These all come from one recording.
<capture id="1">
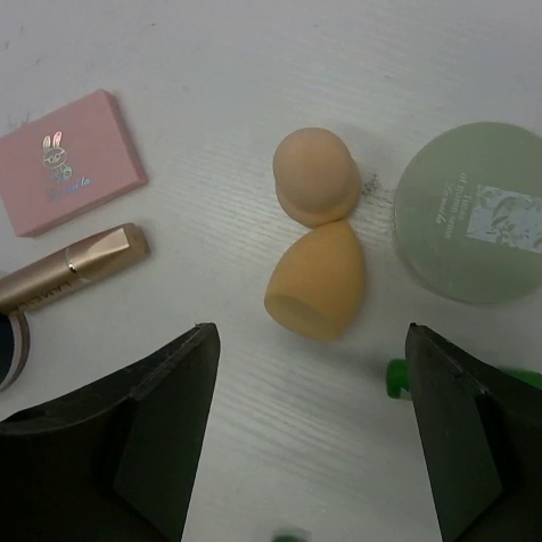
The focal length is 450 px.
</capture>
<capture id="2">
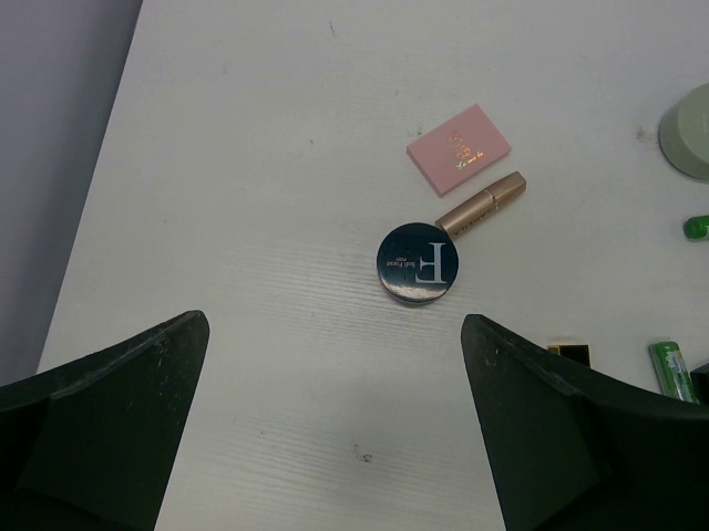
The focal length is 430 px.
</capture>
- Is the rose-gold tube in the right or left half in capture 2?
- Right.
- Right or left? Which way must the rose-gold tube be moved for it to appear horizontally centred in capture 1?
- Right.
